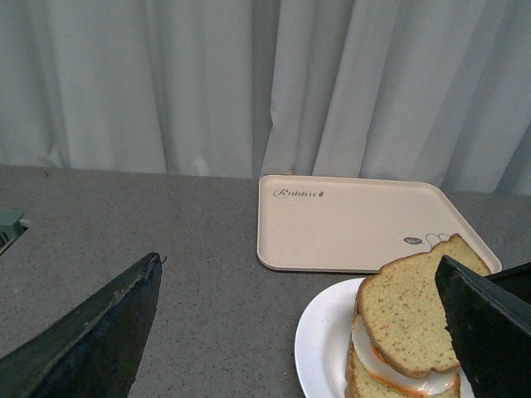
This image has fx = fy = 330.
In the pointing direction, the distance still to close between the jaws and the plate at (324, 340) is 166 millimetres.
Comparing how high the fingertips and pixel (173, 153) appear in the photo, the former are lower.
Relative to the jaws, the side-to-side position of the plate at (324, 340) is 58 millimetres to the right.
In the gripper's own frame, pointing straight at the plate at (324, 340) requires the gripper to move down.
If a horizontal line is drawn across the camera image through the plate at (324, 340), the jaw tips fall above it.
